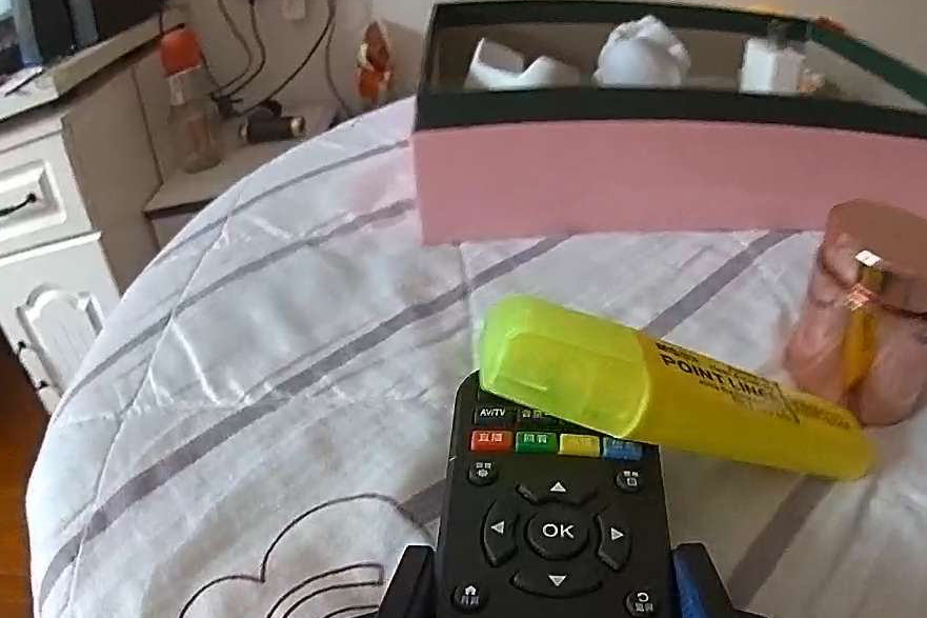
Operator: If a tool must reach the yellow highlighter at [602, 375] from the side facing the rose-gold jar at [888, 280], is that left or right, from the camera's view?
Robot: right
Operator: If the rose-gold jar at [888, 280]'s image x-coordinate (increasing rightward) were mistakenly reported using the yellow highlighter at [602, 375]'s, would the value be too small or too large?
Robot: too small
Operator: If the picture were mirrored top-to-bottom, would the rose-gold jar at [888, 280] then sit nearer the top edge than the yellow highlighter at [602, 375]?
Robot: no
